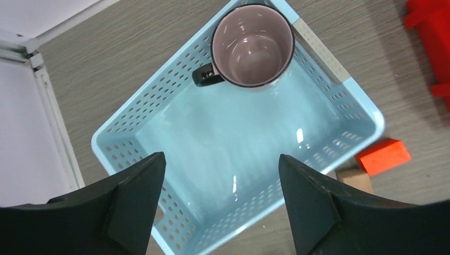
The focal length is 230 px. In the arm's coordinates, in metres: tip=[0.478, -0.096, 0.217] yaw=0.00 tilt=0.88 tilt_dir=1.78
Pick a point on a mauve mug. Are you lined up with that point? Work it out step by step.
Mauve mug: at (253, 44)
Where the gripper would land if it went straight down: (254, 138)
Error right in the image ≈ 0.006 m
Error up in the image ≈ 0.113 m
Image right, in the arm's axes = (cos(yaw), sin(yaw)) = (cos(0.00), sin(0.00)) = (1.000, 0.000)
Image up, in the arm's axes = (-sin(yaw), cos(yaw)) = (0.000, 1.000)
Move = error right · image right + error up · image up = 0.006 · (1.000, 0.000) + 0.113 · (0.000, 1.000) = (0.006, 0.113) m
New position = tip + move = (0.478, -0.096) + (0.006, 0.113) = (0.484, 0.017) m
Length of the move = √(0.006² + 0.113²) = 0.113 m
Lined up (within 0.02 m)? 0.113 ≥ 0.02, so no
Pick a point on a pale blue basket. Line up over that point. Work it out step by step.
Pale blue basket: at (159, 90)
Where the gripper would land if it went straight down: (254, 138)
Error right in the image ≈ -0.121 m
Error up in the image ≈ 0.066 m
Image right, in the arm's axes = (cos(yaw), sin(yaw)) = (cos(0.00), sin(0.00)) = (1.000, 0.000)
Image up, in the arm's axes = (-sin(yaw), cos(yaw)) = (0.000, 1.000)
Move = error right · image right + error up · image up = -0.121 · (1.000, 0.000) + 0.066 · (0.000, 1.000) = (-0.121, 0.066) m
New position = tip + move = (0.478, -0.096) + (-0.121, 0.066) = (0.357, -0.030) m
Length of the move = √((-0.121)² + 0.066²) = 0.138 m
Already lined up (within 0.02 m)? 0.138 ≥ 0.02, so no
